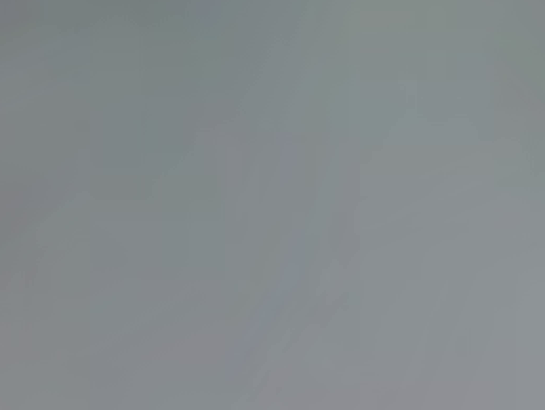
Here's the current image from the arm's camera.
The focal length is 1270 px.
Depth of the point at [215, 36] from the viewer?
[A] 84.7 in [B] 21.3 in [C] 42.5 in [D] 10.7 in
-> D
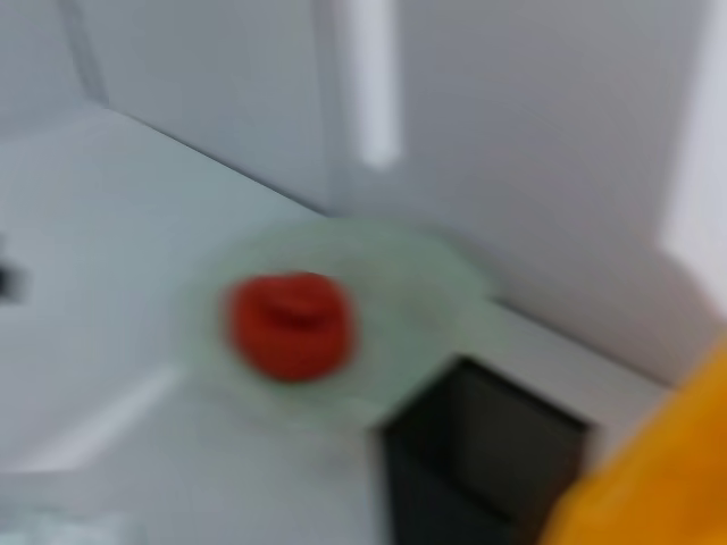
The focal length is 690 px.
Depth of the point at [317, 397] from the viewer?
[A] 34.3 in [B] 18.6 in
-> B
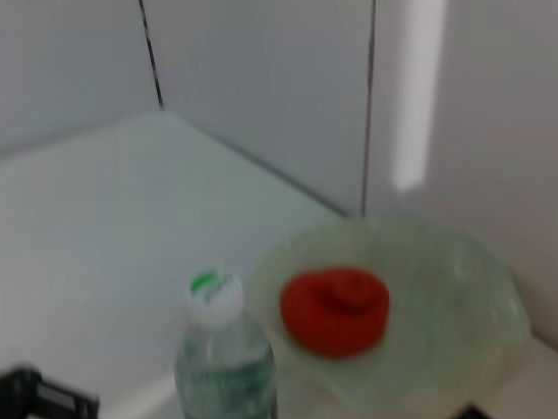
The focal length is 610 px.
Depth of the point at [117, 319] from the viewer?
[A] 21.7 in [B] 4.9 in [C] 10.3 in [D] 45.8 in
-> A
